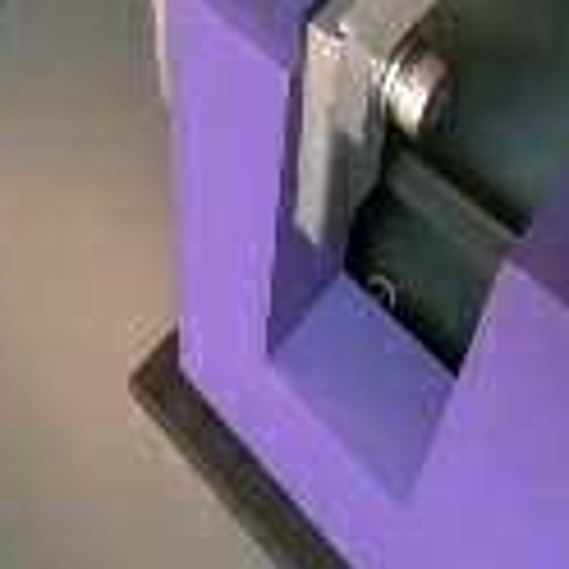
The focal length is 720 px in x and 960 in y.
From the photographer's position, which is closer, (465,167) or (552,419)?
(552,419)

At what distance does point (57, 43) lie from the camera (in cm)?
26.7

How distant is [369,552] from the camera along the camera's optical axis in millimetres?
174

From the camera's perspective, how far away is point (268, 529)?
18.7cm

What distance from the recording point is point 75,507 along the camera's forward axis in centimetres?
26.8

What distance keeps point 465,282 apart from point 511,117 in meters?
0.035

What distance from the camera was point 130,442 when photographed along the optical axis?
0.835 feet

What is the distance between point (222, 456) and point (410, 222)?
0.070m

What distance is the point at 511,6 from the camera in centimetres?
19.2

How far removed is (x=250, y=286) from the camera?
0.158 metres

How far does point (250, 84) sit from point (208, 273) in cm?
5.0

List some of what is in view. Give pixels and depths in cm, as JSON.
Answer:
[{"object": "fixture", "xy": [442, 259], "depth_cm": 19.6}]

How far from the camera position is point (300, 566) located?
183mm

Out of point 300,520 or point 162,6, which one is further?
point 300,520

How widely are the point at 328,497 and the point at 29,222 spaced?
0.160 m

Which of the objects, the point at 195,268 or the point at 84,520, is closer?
the point at 195,268

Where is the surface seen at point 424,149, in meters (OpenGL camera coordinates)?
(0.038, 0.028, -0.201)

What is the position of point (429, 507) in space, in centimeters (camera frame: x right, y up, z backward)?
(2.9, -3.4, -14.7)
